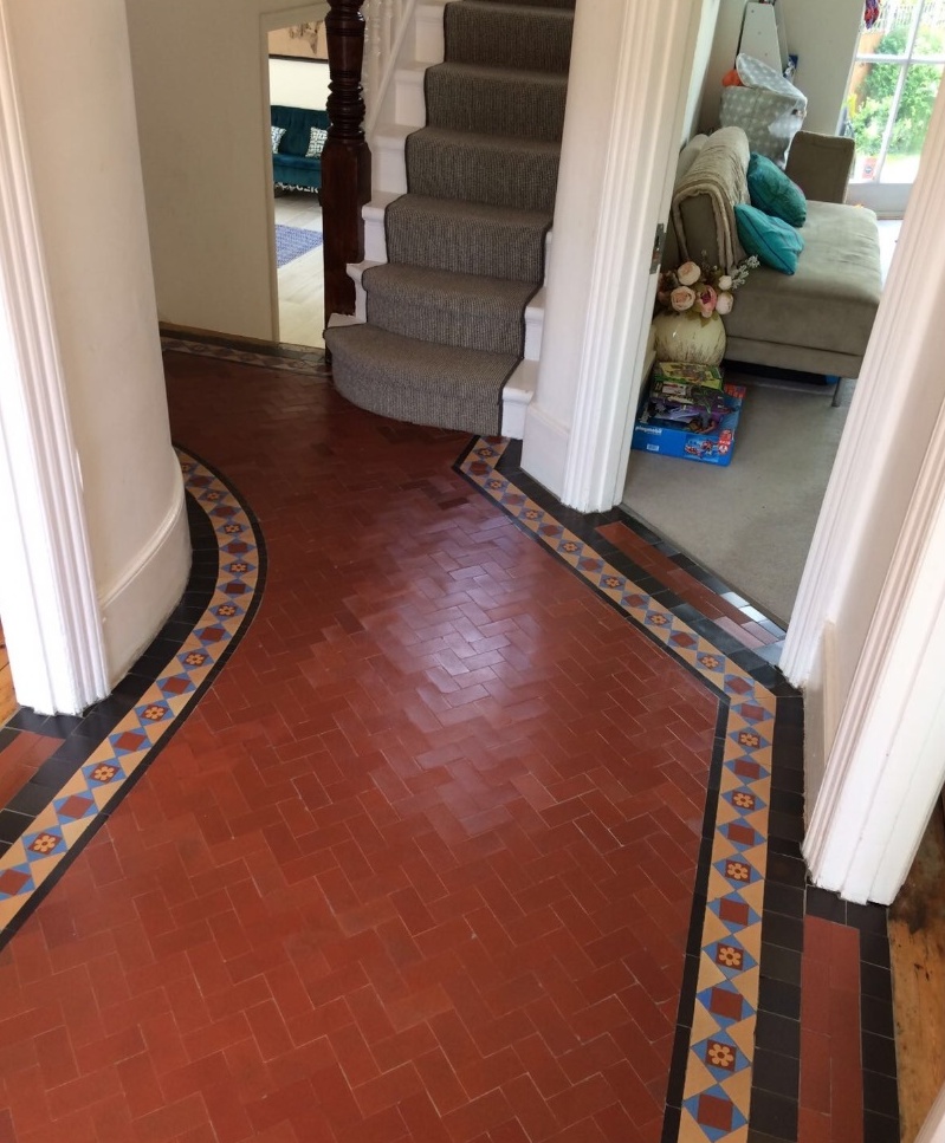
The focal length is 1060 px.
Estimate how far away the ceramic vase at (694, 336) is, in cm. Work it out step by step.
Edge pixels: (654, 340), (726, 340)
Actual span ≈ 34.3 cm
Apparent span = 726 - 654 = 72 px
Depth = focal length * actual span / apparent span = 1060 * 34.3 / 72 = 505.0 cm
